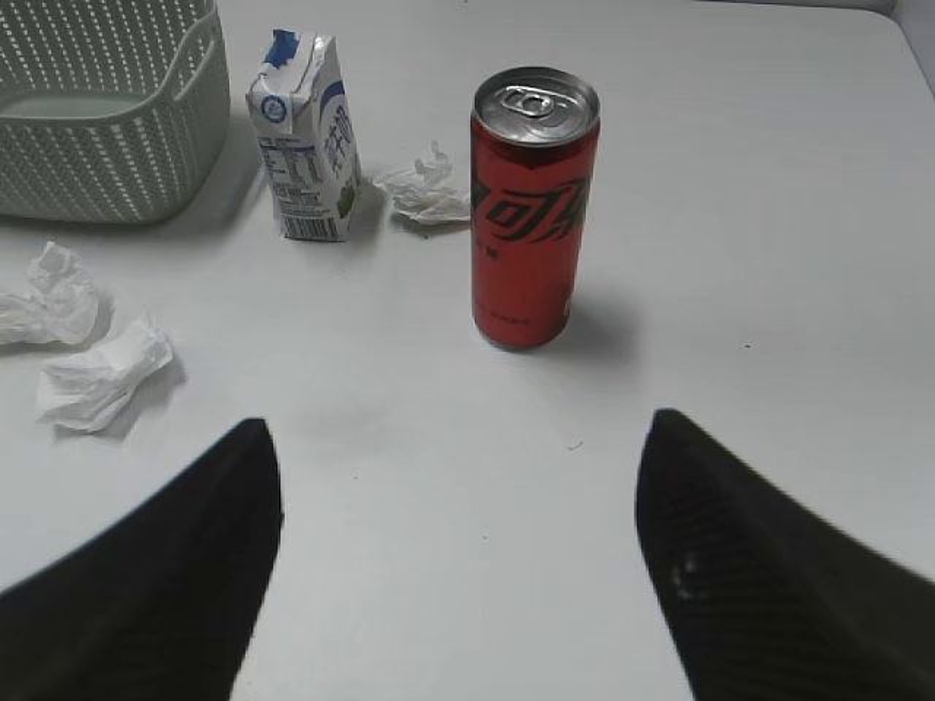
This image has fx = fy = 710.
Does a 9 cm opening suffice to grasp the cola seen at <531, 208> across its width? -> Yes
